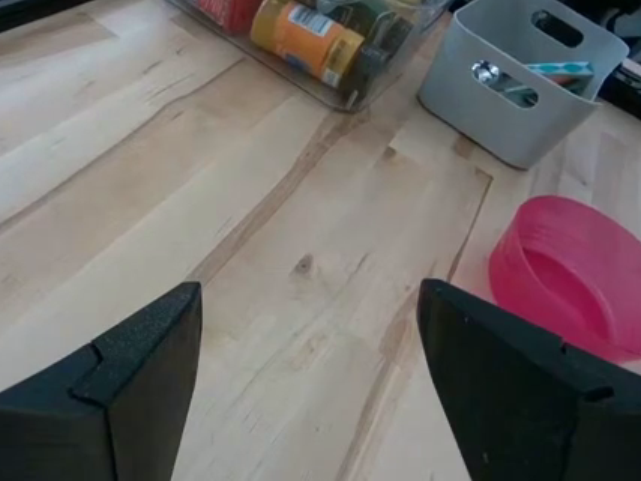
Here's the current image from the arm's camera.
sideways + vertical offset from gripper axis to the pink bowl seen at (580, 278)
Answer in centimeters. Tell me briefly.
It's 22.0 centimeters to the right and 11.1 centimeters down.
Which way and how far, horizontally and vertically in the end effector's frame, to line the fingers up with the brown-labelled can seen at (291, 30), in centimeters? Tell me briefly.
Go 0.8 centimeters to the right and 6.1 centimeters up.
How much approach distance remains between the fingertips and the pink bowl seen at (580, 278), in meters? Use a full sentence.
Projected onto the approach axis, the distance from the fingertips to the pink bowl seen at (580, 278) comes to 0.225 meters.
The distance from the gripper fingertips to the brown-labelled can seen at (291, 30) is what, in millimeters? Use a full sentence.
The gap from the gripper tips to the brown-labelled can seen at (291, 30) is around 330 millimeters.
